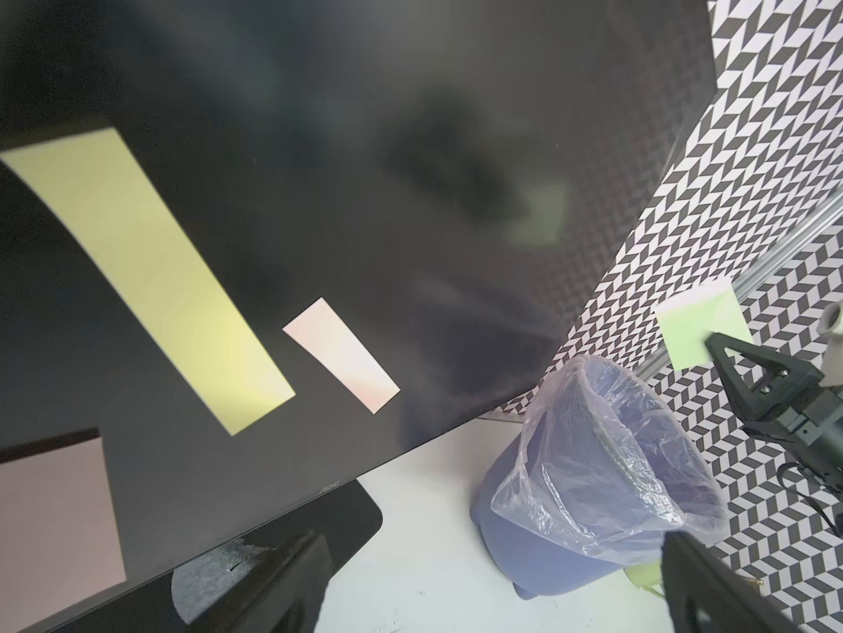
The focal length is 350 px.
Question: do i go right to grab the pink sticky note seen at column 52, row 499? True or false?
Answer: false

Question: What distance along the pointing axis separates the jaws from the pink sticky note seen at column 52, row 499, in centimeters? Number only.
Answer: 1.8

